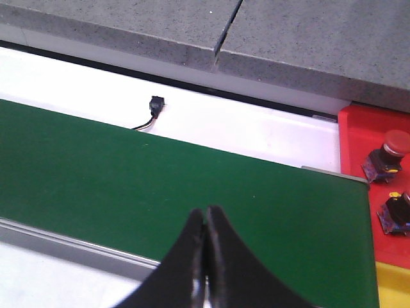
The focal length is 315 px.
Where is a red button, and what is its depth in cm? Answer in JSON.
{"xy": [394, 144], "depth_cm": 39.9}
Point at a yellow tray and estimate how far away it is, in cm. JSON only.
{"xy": [392, 289], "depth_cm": 35.3}
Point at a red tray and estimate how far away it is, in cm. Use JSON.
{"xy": [355, 128], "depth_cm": 50.9}
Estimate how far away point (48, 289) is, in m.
0.336
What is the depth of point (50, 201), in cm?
32.5
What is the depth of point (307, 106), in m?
0.525
